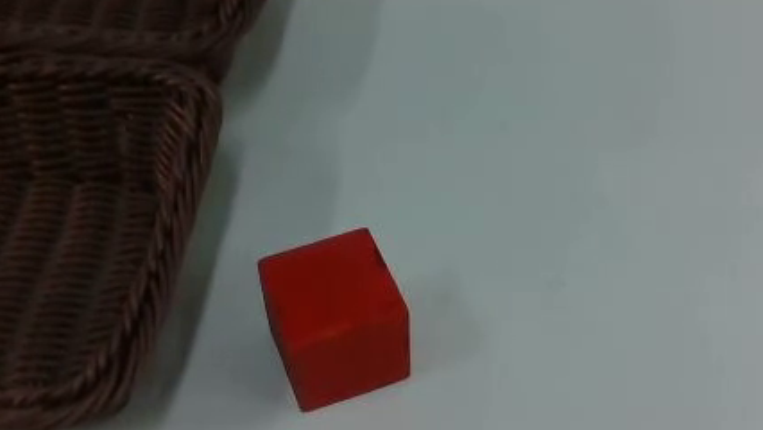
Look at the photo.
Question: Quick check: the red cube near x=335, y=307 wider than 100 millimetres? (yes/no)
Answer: No

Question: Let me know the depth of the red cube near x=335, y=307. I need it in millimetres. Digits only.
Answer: 431

